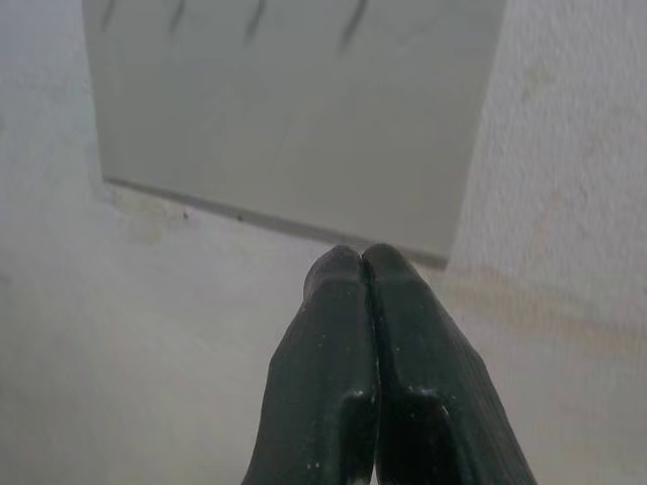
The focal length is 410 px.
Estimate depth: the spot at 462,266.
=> Roughly 23.5 centimetres.
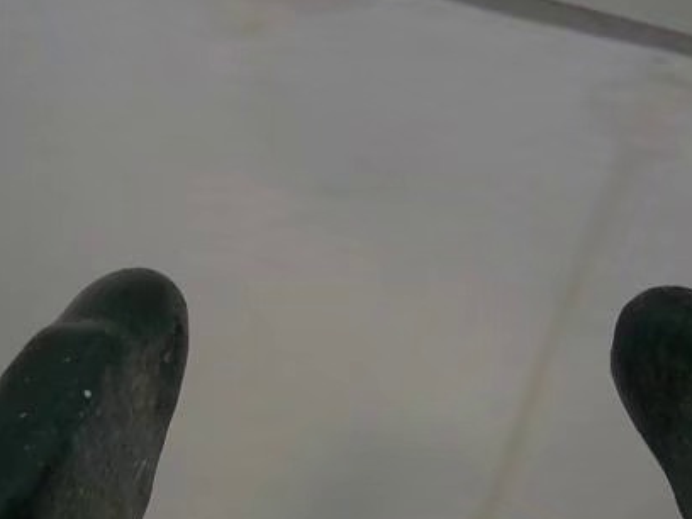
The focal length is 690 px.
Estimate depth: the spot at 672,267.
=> Roughly 40.8 centimetres.
